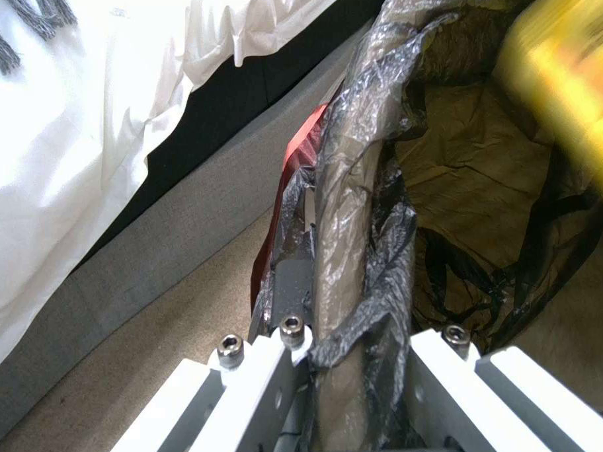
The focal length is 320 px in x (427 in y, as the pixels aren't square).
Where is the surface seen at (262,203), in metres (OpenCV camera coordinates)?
(-0.097, -0.041, 0.820)

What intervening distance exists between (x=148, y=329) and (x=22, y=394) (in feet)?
0.71

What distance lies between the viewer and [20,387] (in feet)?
1.88

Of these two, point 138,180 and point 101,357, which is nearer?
point 138,180

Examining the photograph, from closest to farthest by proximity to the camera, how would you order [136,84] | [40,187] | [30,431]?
[40,187]
[136,84]
[30,431]

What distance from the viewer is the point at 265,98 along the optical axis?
0.74m

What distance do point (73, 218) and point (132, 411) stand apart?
34.3 cm

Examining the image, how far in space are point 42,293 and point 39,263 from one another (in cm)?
3.0

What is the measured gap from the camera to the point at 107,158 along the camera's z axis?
382 mm

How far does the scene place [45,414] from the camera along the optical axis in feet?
1.94

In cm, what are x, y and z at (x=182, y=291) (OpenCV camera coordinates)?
(-26.1, 10.8, 71.0)

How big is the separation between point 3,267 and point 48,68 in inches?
6.11

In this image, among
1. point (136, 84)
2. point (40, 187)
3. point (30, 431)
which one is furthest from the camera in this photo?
point (30, 431)

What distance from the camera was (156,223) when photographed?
639 mm

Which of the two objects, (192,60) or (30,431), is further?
(30,431)

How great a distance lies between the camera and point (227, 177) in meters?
0.72

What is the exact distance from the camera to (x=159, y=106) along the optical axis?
418 millimetres

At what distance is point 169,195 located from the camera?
0.64 metres

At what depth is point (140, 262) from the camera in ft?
2.11

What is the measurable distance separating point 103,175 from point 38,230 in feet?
0.26

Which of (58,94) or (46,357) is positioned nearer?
(58,94)

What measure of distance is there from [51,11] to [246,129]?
422mm

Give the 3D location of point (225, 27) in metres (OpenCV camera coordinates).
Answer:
(-0.109, -0.215, 0.469)
